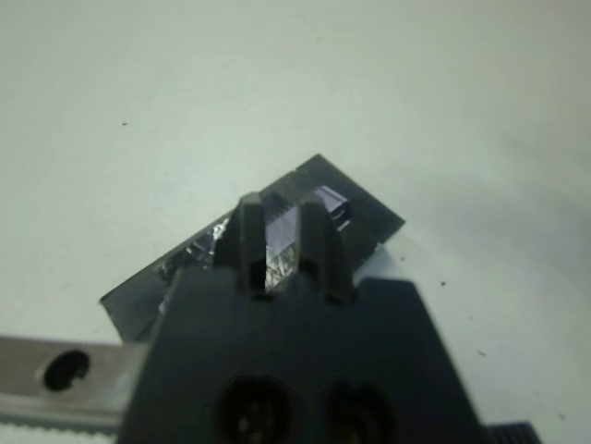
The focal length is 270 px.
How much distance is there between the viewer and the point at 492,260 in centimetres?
12.1

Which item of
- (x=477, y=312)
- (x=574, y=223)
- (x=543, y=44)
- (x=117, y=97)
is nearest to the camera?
(x=477, y=312)

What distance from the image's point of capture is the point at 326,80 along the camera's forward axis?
18.4cm

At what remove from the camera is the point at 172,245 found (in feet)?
0.390

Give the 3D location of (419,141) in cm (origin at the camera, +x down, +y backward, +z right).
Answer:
(-4.7, -15.7, 8.1)

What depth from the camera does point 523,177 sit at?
5.75 inches

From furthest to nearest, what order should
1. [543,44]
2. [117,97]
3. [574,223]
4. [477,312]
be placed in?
[543,44] > [117,97] > [574,223] > [477,312]

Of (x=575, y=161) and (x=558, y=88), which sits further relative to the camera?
(x=558, y=88)

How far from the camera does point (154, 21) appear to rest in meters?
0.207

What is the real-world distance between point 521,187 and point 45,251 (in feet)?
0.757

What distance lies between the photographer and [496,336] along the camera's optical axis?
0.344ft

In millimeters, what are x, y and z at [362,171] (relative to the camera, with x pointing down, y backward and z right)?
(-27, -144, 44)

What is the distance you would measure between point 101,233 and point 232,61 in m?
0.142

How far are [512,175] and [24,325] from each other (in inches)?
9.28

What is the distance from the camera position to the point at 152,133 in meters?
0.151

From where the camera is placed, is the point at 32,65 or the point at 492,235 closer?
the point at 492,235

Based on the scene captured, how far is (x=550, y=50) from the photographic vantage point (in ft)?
0.703

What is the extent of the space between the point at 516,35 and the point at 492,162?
168 millimetres

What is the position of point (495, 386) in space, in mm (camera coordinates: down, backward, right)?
(59, -96, 78)

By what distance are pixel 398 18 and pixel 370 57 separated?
0.072 m

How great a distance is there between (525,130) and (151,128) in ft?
0.733

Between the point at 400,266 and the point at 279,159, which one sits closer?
the point at 400,266

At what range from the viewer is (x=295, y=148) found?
151 mm
